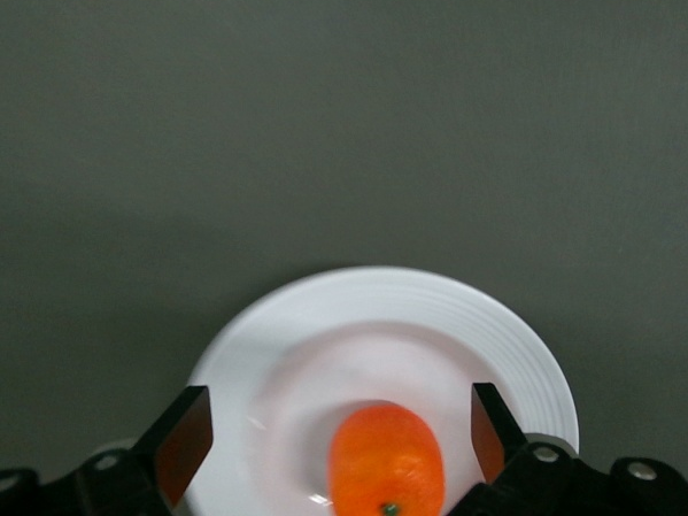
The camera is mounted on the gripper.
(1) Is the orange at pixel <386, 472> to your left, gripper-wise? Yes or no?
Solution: no
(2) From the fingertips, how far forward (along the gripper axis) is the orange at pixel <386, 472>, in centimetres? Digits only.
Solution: 4.3
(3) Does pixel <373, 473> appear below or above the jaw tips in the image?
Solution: below
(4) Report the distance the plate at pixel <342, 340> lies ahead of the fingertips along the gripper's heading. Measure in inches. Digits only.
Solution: 3.6
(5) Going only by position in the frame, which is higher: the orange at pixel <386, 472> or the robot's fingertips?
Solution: the robot's fingertips
